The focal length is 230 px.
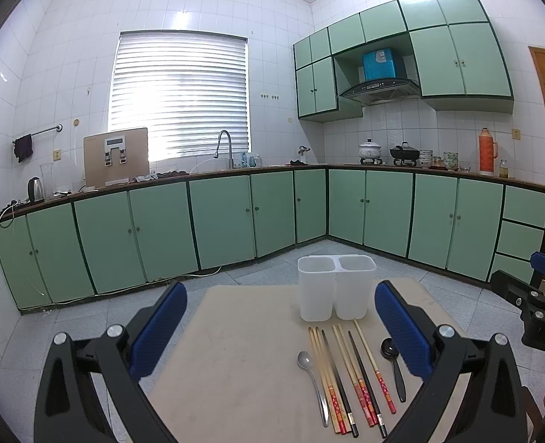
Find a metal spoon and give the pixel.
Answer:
(312,378)

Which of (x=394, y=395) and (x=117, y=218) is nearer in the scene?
(x=394, y=395)

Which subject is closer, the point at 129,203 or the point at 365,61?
the point at 129,203

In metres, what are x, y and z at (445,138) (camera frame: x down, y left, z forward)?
(-0.766, -1.581, 1.562)

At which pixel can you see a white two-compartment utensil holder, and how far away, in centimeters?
(336, 287), 41.3 centimeters

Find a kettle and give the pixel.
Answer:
(35,189)

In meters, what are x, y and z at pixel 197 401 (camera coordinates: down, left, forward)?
(0.266, 0.114, 0.248)

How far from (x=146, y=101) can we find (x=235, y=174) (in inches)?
45.47

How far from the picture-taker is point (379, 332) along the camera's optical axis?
1.215 feet

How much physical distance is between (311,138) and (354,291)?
2.681 m

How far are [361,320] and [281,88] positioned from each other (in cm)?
267.4

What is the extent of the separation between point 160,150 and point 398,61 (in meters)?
2.442

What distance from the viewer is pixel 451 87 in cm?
106.0

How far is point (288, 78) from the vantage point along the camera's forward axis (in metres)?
2.420

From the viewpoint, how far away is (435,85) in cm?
116.4

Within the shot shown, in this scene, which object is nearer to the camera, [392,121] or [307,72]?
[392,121]

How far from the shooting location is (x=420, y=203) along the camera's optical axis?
146.1 cm

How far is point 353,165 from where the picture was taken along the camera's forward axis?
6.438 ft

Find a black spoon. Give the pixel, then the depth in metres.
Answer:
(394, 367), 0.279 metres

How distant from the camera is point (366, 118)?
226.6 cm

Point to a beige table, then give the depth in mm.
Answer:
(236, 367), 324 mm

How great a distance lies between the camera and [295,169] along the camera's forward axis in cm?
202.9
